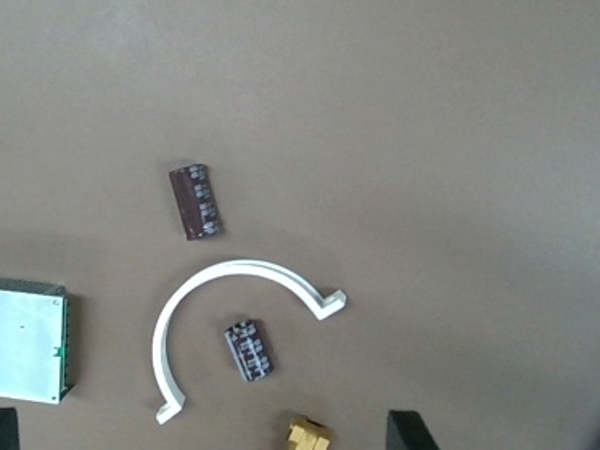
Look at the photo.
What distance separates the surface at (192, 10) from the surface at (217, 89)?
Measured in 3D, the distance from the surface at (192, 10) to the surface at (217, 89) is 7.0cm.

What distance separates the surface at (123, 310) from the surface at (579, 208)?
Measured in 3D, the distance from the surface at (123, 310) to the surface at (579, 208) is 40.5cm.

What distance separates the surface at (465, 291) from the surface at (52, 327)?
Measured in 3D, the distance from the surface at (465, 291) to the surface at (52, 327) is 35.8cm.

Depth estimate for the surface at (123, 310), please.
Measured from the camera, the surface at (123, 310) is 56.0cm away.

